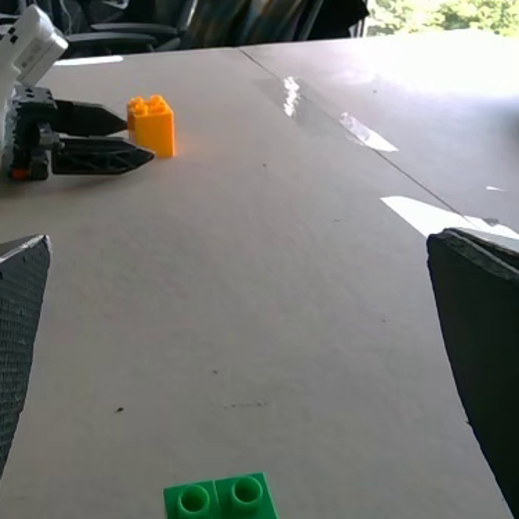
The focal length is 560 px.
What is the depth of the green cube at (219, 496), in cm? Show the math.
Real span ≈ 3.1 cm
Edges: (164, 496), (271, 496)
Apparent span = 271 - 164 = 107 px
Distance = focal length · real span / apparent span = 560 · 3.1 / 107 = 16.2 cm
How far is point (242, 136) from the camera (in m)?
0.49
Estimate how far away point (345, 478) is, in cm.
20.7
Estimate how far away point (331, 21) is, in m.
1.05
